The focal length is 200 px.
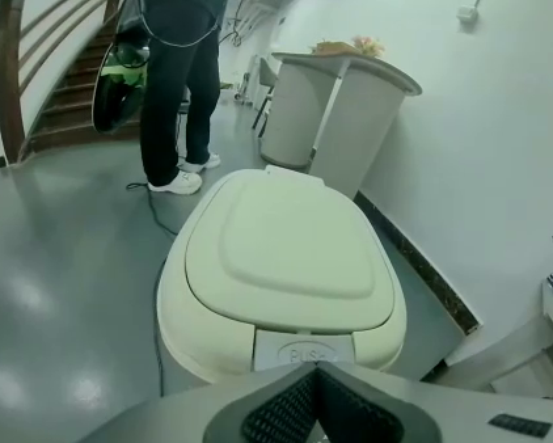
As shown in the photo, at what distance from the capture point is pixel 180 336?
0.341ft

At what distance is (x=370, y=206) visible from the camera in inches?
48.24

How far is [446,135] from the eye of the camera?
0.743 m

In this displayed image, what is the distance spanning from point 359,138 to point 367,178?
0.487 m

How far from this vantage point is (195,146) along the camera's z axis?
1104mm

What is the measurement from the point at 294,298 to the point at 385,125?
0.987 m

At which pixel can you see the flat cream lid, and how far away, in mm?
(290, 241), 178 mm

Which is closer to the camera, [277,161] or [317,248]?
[317,248]

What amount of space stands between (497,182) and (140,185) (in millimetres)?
1648

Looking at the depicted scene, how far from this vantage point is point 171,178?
0.940 metres

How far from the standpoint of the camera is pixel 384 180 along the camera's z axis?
1.123 m

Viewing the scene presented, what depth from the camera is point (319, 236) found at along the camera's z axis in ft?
0.638

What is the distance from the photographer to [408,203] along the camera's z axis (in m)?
0.959

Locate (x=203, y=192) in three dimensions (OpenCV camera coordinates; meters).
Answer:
(-0.371, -0.155, 1.032)

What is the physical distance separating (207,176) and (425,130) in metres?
1.230

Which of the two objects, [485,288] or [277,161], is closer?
[485,288]

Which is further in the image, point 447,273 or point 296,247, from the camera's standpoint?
point 447,273

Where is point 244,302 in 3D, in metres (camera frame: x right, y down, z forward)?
(-0.022, 0.051, 0.121)
